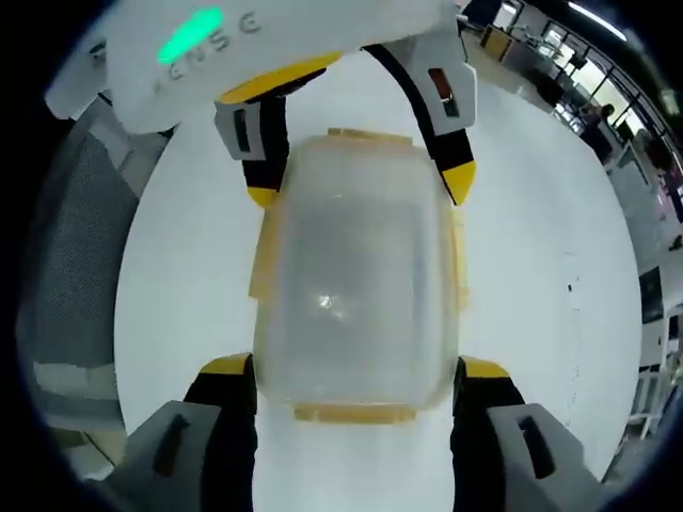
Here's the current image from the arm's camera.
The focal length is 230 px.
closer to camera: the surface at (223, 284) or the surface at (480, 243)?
The surface at (223, 284), by the look of it.
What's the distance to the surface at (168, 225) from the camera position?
Roughly 18.9 cm from the viewpoint.
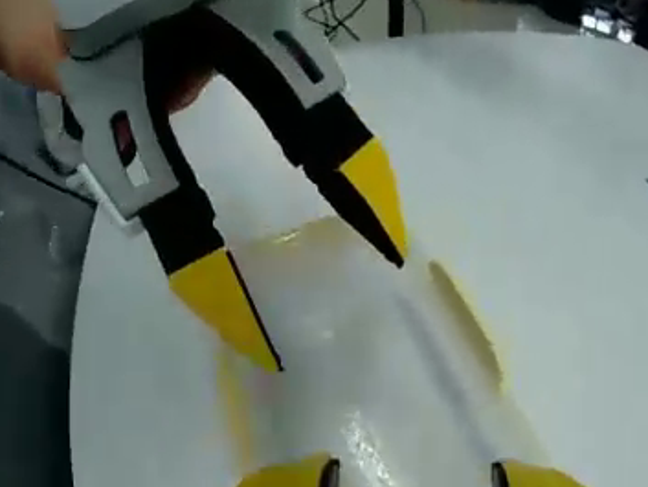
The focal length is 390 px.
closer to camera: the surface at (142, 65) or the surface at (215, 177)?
The surface at (142, 65), by the look of it.
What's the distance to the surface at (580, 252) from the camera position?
Roughly 25.9 cm from the viewpoint.
